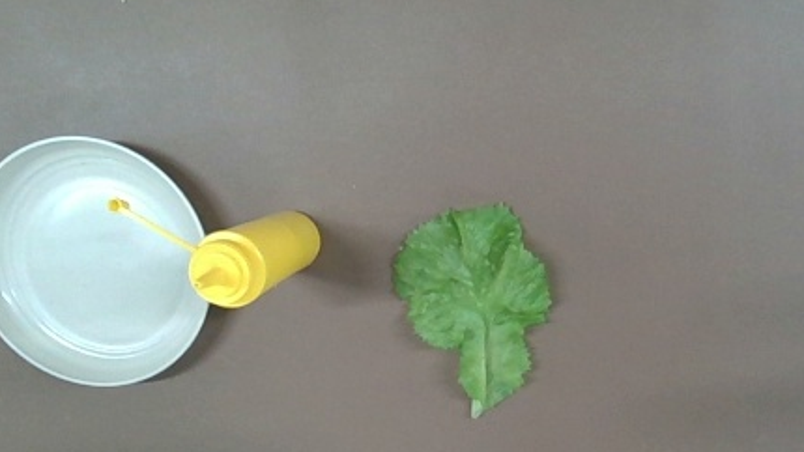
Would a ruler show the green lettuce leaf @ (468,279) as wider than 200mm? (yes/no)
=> no
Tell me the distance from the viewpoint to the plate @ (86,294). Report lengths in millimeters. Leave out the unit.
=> 590
